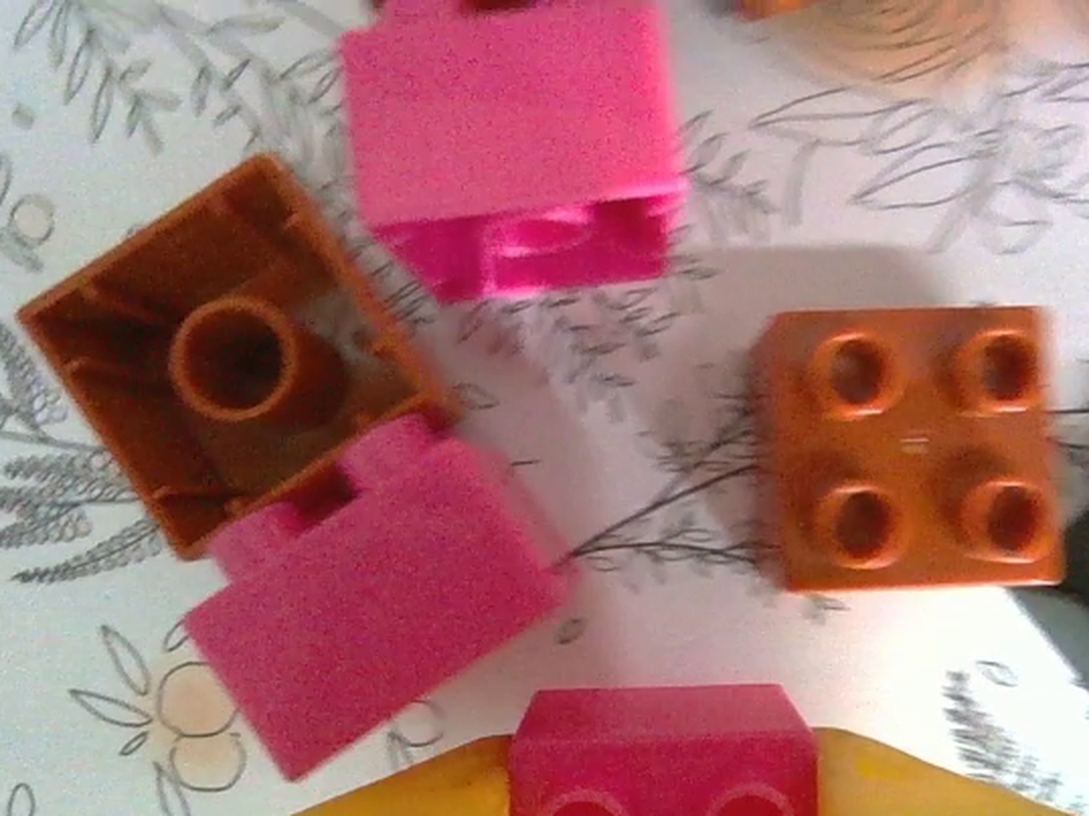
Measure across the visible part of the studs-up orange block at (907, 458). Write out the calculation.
True span ~ 3.1 cm
Endpoints: (902, 309), (912, 588)
Span in pixels = sqrt((912 - 902)**2 + (588 - 309)**2) = 279 px
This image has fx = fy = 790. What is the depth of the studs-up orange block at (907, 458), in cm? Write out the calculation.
Distance from the camera = focal length * true span / span in pixels = 790 * 3.1 / 279 = 8.8 cm
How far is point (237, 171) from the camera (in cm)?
8.1
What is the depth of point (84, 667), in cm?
10.4
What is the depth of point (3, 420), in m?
0.104
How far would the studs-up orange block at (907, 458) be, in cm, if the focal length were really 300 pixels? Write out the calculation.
Distance from the camera = focal length * true span / span in pixels = 300 * 3.1 / 279 = 3.3 cm
